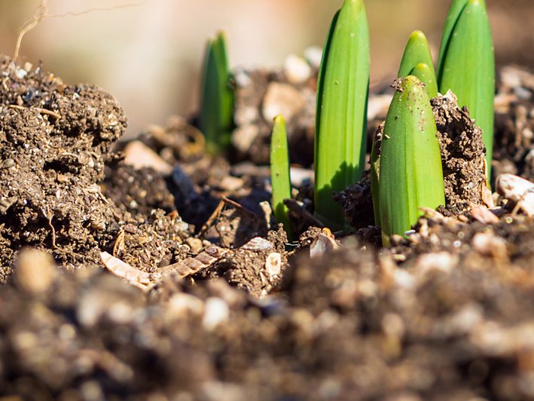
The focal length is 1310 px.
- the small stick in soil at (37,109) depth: 33 cm
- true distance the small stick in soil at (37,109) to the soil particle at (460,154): 11 cm
